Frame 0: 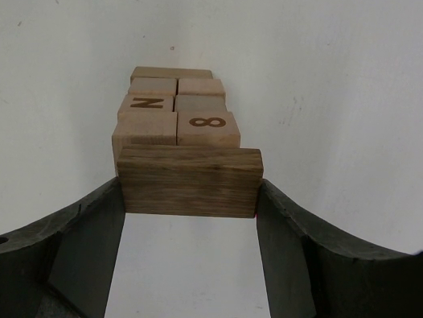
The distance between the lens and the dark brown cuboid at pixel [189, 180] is 13.6cm.
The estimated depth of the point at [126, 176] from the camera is 13.4cm.
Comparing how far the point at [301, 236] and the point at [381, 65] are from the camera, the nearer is the point at [301, 236].
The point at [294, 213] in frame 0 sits 9.9cm from the camera.
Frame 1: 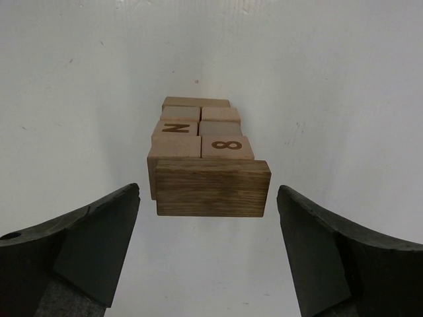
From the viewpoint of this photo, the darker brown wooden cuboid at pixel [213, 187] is 13.7cm away.
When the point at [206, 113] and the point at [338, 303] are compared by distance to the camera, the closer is the point at [338, 303].
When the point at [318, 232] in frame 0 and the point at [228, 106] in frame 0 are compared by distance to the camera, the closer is the point at [318, 232] in frame 0.
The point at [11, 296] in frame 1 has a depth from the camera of 6.2cm.
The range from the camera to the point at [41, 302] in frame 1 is 7.1cm.
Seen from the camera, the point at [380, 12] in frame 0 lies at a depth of 23.5cm.
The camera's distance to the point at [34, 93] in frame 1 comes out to 24.0cm.
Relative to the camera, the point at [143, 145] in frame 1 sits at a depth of 26.9cm.
